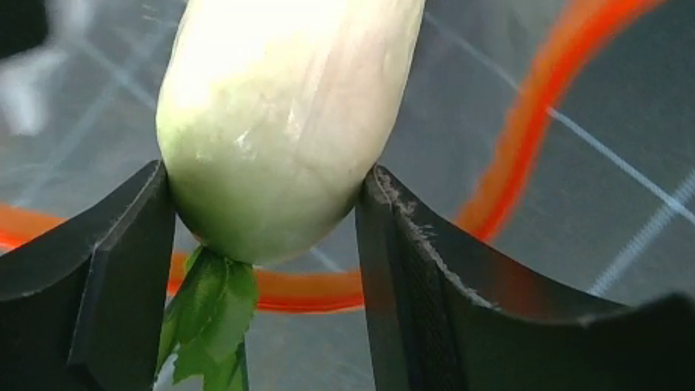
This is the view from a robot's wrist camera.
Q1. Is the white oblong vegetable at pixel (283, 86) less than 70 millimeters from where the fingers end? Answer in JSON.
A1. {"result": true}

